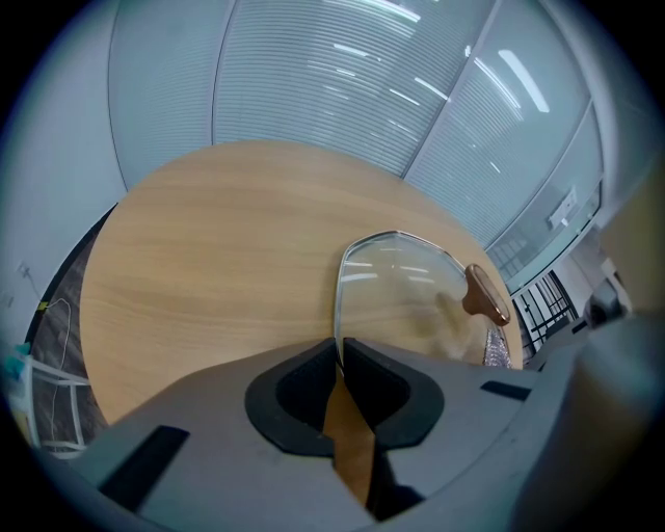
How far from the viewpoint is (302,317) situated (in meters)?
0.125

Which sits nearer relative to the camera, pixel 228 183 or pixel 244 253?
pixel 244 253

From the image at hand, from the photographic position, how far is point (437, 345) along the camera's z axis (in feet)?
0.476

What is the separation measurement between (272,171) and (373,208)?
230 millimetres

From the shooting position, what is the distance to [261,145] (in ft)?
1.382

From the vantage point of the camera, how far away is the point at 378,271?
18.9 cm

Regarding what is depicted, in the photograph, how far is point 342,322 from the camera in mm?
132

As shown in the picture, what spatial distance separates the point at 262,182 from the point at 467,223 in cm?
125.7

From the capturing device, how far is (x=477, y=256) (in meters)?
0.374

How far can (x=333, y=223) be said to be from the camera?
228 mm

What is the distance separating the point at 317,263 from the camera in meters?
0.168

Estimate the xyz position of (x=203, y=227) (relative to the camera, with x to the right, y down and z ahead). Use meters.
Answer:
(-0.157, -0.044, 0.150)

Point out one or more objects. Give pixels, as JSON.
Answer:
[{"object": "glass pot lid", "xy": [407, 292]}]

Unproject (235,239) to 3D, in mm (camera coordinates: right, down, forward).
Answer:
(-111, -27, 154)

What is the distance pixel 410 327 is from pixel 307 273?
12.2 cm

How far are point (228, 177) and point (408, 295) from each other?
1.169 ft

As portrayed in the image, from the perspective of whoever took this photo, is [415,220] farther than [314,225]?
Yes

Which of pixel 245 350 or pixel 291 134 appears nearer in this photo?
pixel 245 350
